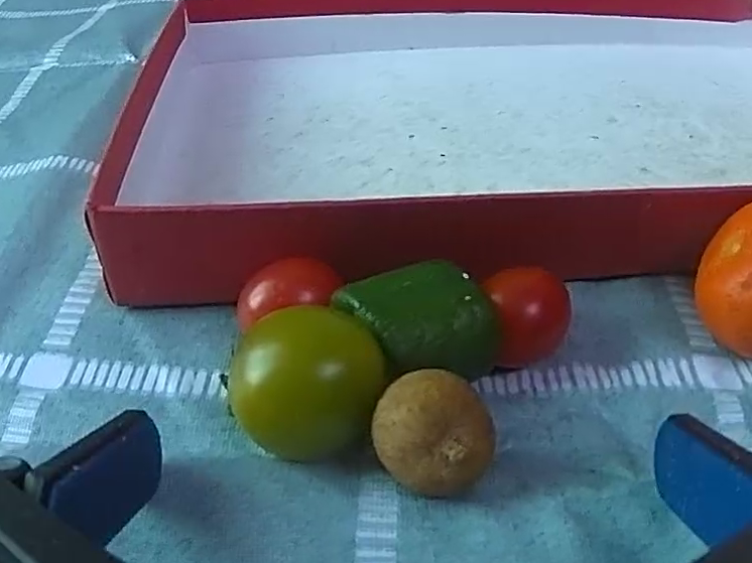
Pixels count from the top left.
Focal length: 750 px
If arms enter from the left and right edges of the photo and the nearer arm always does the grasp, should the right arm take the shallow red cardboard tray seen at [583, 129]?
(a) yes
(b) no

(a) yes

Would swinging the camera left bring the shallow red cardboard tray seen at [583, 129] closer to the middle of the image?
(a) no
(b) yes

(a) no

